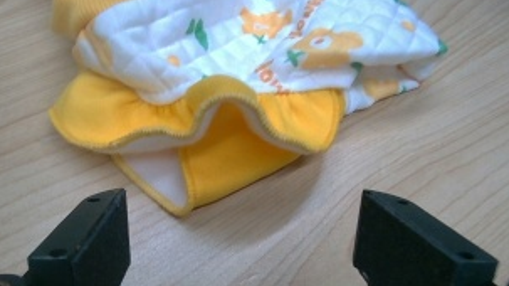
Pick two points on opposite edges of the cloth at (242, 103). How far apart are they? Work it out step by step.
True size: about 13.8 cm
Edges: (56, 103), (372, 103)
Apparent size = 372 - 56 = 316 px
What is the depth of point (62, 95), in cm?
15.0
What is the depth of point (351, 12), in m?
0.16
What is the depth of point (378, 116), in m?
0.17
